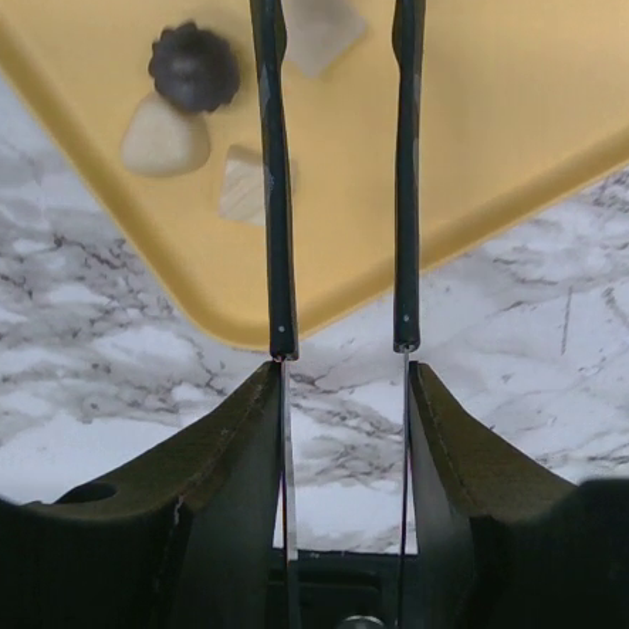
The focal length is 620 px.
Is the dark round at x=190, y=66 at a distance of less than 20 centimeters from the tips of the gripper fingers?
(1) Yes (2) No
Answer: 1
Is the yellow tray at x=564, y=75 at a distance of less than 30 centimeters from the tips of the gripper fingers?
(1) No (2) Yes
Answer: 2
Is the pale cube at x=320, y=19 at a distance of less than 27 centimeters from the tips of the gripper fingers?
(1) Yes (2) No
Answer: 1
